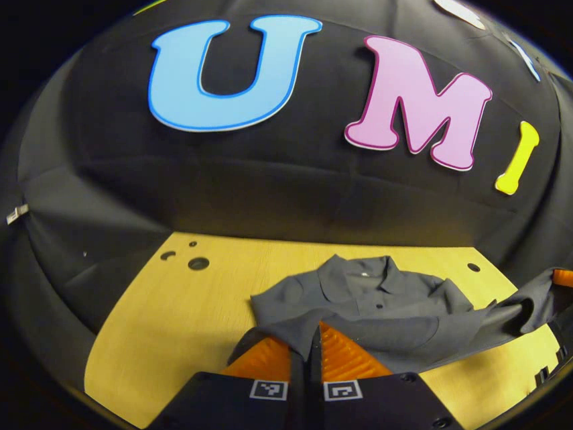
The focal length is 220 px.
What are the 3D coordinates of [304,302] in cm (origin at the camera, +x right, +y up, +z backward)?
(3.3, -19.4, -38.9)

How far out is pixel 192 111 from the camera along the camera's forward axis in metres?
0.331

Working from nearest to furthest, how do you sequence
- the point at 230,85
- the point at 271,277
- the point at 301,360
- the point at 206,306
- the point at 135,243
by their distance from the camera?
the point at 301,360
the point at 230,85
the point at 206,306
the point at 271,277
the point at 135,243

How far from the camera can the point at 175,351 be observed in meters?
0.260

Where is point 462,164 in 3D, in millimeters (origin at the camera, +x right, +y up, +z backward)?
(422, 151, -379)

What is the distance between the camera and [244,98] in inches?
12.96

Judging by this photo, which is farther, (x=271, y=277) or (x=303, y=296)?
(x=271, y=277)

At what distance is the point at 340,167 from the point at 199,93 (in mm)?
328

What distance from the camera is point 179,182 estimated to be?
44.4cm

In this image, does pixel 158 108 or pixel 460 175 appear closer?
pixel 158 108

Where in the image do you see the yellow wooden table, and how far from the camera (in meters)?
(181, 318), 0.334 meters

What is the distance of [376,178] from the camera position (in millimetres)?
431

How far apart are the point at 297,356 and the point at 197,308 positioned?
36.0 centimetres

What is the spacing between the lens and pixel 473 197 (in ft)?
1.430

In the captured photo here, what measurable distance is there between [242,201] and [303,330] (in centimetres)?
40.4

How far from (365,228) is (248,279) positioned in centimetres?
33.0

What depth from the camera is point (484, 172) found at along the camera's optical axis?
381 millimetres

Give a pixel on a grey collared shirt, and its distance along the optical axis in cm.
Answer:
[375, 298], 40.2 cm

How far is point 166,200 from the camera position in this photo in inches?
19.02
